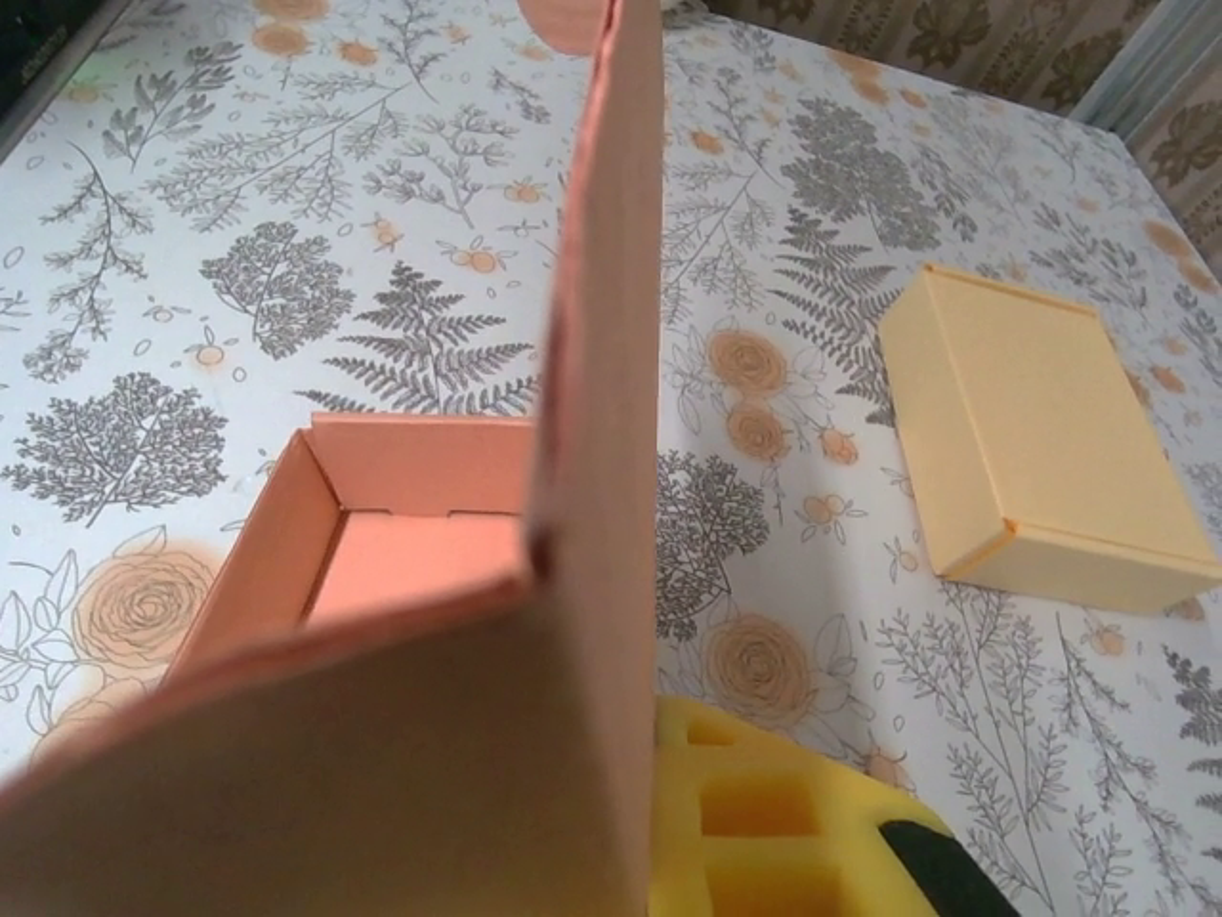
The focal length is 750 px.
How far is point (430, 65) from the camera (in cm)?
41.7
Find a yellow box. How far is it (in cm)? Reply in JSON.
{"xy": [1045, 486], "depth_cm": 29.1}
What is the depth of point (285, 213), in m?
0.32
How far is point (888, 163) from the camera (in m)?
0.49
